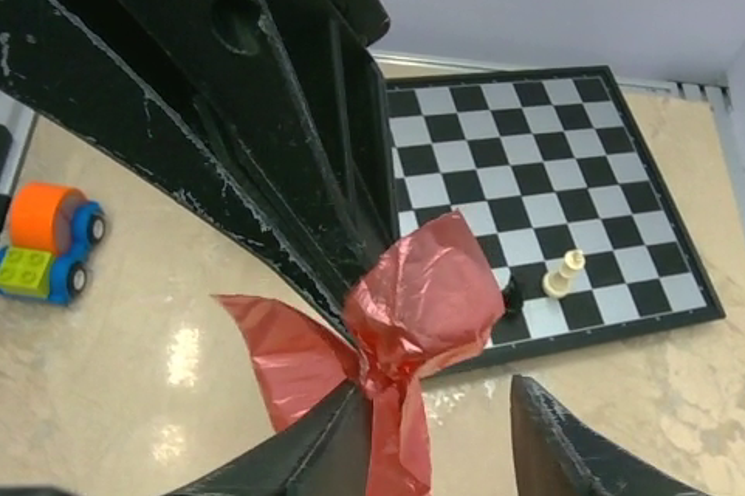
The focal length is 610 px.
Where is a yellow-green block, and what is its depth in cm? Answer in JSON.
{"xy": [25, 268], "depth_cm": 46.1}
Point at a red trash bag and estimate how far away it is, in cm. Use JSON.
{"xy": [425, 310], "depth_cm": 12.5}
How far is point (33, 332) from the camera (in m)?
0.48
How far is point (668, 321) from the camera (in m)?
0.56
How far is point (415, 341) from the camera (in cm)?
12.5
